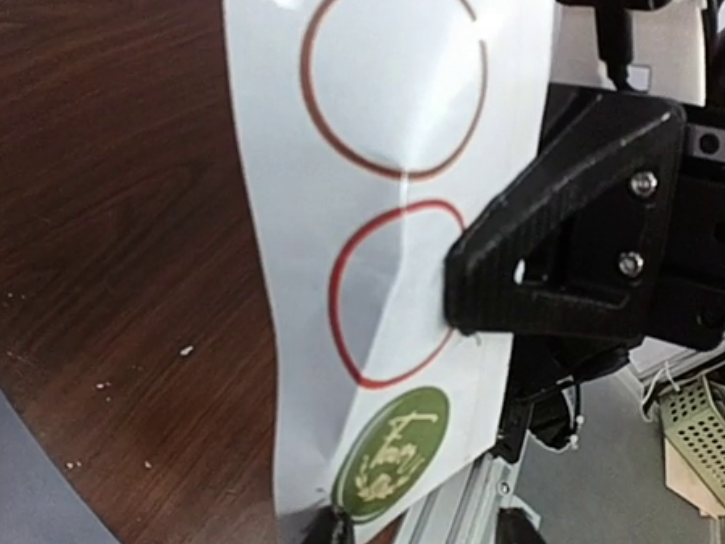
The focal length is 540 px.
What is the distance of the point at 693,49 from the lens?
0.13 m

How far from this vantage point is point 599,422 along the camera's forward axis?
0.56m

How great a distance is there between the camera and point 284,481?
0.09 meters

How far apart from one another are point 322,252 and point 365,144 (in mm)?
16

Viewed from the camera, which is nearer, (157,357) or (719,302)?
(719,302)

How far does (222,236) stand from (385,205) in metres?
0.32

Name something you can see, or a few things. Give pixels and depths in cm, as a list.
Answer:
- sheet [391, 58]: 6.9 cm

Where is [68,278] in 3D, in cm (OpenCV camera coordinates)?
(-17.5, 0.5, 29.3)

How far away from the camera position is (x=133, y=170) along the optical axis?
0.36 metres

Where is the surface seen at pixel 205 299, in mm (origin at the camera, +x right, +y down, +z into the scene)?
(-103, 18, 349)

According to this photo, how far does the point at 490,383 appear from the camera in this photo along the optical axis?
0.12m

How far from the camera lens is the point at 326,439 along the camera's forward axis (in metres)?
0.09

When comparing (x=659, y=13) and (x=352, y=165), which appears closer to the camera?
(x=352, y=165)

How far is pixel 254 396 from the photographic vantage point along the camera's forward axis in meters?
0.34

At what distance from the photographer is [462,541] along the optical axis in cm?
36.7

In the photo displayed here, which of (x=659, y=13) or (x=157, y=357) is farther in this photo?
(x=157, y=357)

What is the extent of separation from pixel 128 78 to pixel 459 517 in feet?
1.41

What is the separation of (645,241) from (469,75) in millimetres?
72
